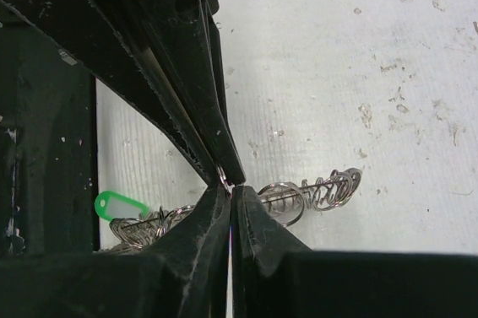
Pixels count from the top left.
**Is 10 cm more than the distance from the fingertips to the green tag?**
No

